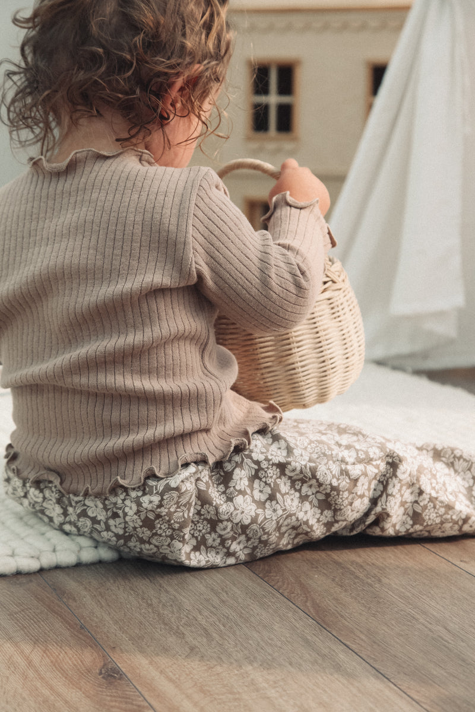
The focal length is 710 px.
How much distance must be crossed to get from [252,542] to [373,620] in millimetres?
172

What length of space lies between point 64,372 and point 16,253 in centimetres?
15

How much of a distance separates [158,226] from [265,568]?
16.6 inches

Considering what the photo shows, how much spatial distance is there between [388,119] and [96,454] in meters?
1.67

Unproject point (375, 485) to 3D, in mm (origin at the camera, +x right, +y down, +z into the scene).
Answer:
(172, 161, 883)

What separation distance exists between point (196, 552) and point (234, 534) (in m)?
0.05

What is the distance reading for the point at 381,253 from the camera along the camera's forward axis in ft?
7.13

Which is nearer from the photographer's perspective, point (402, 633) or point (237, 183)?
point (402, 633)

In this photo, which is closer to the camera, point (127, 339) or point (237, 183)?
point (127, 339)

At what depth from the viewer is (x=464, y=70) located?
6.42 feet

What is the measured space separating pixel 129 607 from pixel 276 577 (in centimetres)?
17

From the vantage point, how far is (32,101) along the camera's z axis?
31.3 inches

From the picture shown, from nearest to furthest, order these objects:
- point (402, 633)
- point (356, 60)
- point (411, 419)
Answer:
point (402, 633)
point (411, 419)
point (356, 60)

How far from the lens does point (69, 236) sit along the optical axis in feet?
2.45

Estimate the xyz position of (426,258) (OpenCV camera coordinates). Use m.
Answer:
(0.53, -0.27, 1.97)

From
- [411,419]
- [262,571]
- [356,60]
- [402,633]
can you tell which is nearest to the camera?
[402,633]

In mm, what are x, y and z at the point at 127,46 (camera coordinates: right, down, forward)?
(-114, -320, 732)

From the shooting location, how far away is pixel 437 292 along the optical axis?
1.98m

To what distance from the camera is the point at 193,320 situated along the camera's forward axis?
77 cm

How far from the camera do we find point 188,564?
820 millimetres

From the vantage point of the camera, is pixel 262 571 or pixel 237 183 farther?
pixel 237 183

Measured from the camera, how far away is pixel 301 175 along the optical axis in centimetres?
90

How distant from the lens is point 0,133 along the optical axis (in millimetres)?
1554
